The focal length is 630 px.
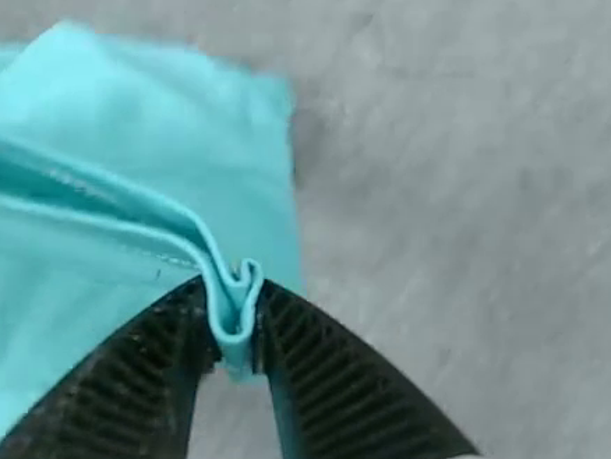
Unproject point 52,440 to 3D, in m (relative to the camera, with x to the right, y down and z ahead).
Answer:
(-0.034, 0.028, 0.086)

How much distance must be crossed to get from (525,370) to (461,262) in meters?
0.063

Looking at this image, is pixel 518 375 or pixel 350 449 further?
pixel 518 375

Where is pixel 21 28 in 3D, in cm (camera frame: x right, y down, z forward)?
(-12.1, -8.5, 26.4)

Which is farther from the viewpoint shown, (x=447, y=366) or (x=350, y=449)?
(x=447, y=366)

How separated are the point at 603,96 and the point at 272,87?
0.173 metres

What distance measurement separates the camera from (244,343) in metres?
0.124

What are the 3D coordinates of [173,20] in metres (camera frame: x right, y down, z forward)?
(-0.059, -0.093, 0.277)

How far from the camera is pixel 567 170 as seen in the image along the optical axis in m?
0.321

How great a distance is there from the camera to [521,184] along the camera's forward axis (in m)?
0.316

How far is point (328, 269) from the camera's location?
0.296 metres

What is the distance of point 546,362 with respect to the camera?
12.63 inches

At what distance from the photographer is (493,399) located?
12.40 inches

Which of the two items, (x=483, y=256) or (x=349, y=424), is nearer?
(x=349, y=424)

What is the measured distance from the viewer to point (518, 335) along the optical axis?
317 millimetres

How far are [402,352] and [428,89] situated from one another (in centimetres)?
12.6

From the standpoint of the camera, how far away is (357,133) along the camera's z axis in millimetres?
297

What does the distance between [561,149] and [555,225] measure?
0.124 ft

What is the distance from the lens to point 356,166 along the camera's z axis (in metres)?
0.298

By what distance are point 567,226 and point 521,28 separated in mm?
101
